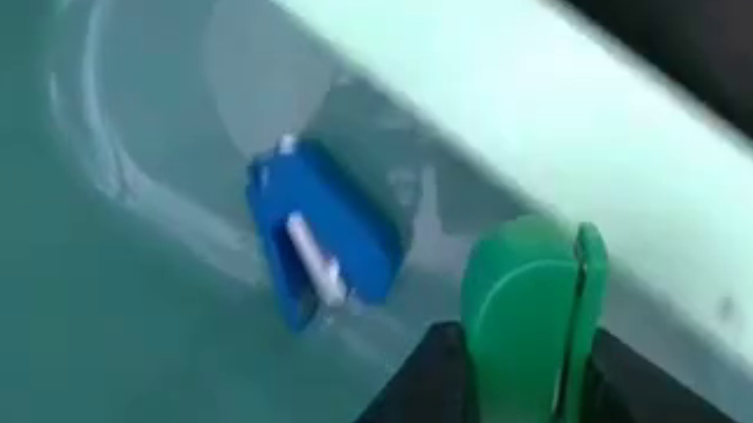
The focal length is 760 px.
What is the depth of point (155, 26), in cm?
16.5
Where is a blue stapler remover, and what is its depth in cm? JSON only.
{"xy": [330, 244], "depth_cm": 16.2}
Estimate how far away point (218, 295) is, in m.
0.17
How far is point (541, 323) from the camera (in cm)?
9.0
